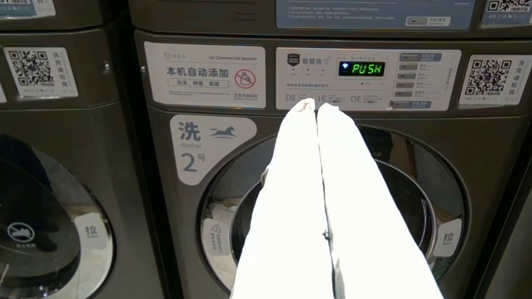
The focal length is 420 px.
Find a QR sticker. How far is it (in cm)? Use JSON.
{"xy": [39, 63], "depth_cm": 64.7}
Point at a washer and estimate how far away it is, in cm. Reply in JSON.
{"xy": [19, 261], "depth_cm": 91.6}
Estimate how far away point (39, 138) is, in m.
0.728
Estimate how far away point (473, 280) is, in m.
0.972
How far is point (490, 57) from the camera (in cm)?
62.6
